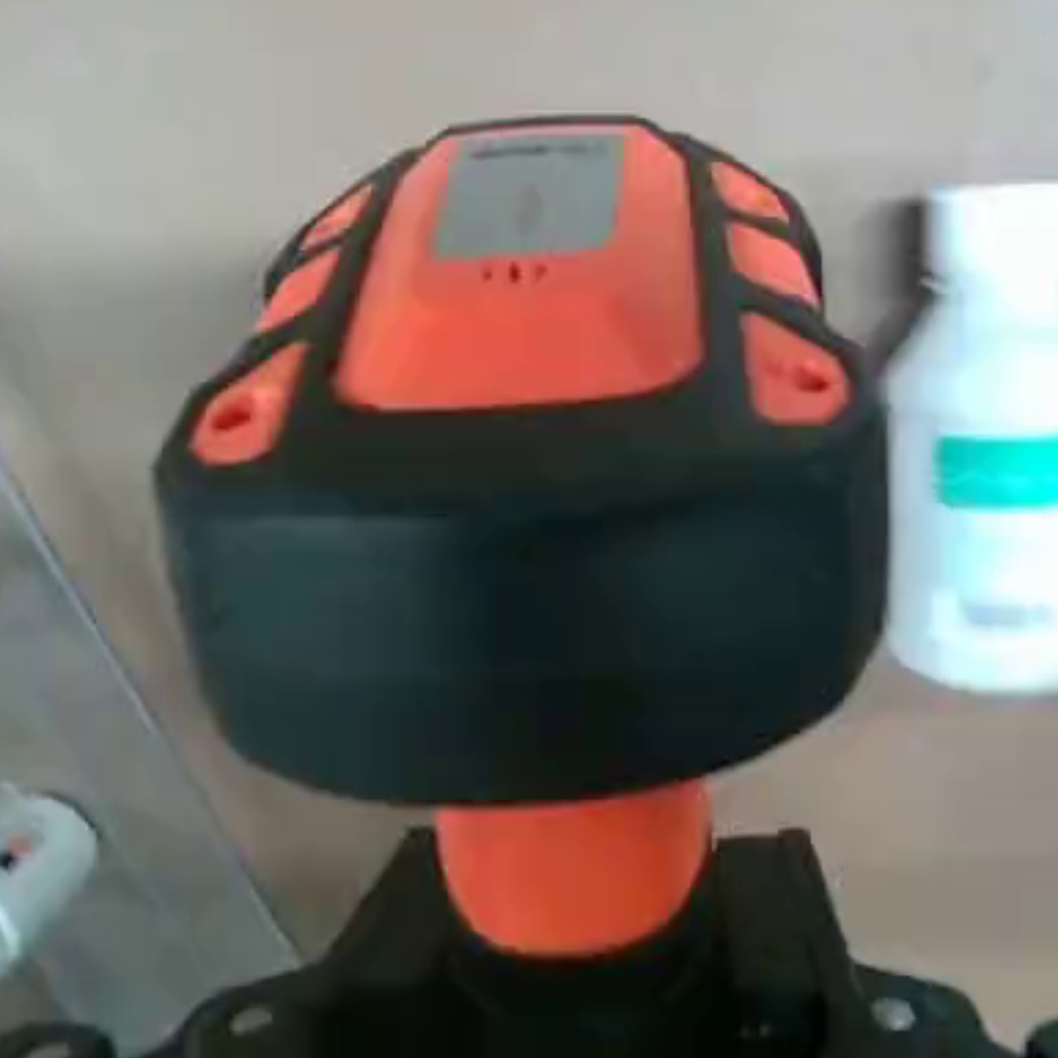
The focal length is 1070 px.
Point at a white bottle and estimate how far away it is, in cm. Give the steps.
Position in the image: (1001, 383)
Endpoints: (1001, 188), (1001, 691)
Size in the image = 691 − 188 = 503 px
Real size ≈ 9.8 cm
Depth = focal length × real size ÷ size in the image = 1070 × 9.8 ÷ 503 = 20.8 cm
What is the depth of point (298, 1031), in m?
0.100
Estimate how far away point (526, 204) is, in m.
0.109
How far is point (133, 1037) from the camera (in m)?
0.313
